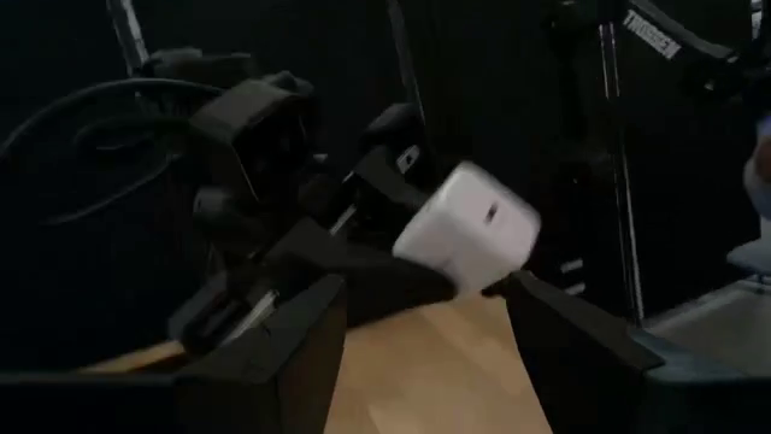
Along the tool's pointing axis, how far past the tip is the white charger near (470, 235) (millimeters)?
approximately 44 mm
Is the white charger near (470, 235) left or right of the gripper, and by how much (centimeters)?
right: 2.2 cm
